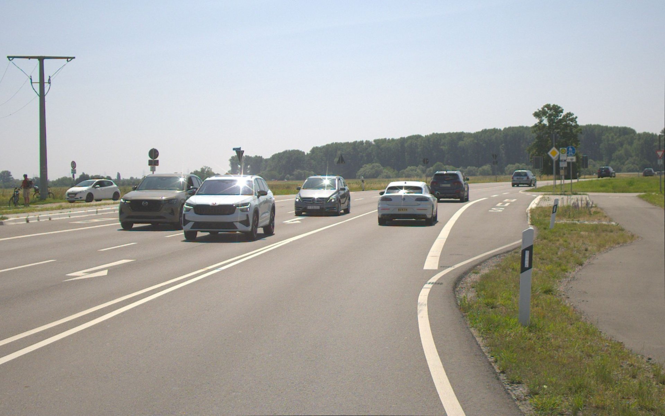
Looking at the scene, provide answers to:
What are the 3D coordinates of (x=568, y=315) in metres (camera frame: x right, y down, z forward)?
(2.95, 1.37, 14.72)

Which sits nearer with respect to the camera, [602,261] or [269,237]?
[602,261]

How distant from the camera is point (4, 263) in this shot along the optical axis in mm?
21768

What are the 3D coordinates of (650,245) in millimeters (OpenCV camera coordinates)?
(8194, 1069, 30373)

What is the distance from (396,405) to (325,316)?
5403 millimetres

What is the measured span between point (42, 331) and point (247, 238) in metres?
18.6

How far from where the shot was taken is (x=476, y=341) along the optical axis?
1170cm

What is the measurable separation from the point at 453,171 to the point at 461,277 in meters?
44.0

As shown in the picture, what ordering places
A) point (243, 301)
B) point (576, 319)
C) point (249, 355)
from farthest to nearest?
1. point (243, 301)
2. point (576, 319)
3. point (249, 355)

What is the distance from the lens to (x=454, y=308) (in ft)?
48.3

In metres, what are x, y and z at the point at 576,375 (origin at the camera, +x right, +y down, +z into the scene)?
(2.01, 1.39, 9.67)

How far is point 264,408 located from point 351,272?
39.6 feet

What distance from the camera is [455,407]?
8.26 metres

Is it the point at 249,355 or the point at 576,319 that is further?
the point at 576,319

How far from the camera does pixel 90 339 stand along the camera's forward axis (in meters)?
11.8

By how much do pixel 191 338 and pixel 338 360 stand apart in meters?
2.10

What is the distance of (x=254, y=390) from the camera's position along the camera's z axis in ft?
29.4

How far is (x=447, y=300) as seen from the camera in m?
15.7

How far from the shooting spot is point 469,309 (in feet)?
48.1

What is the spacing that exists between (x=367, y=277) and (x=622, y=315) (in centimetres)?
495

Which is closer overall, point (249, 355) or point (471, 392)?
point (471, 392)

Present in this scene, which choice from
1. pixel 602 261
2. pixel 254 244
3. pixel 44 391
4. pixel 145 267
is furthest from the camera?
pixel 254 244

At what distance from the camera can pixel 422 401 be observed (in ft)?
27.7
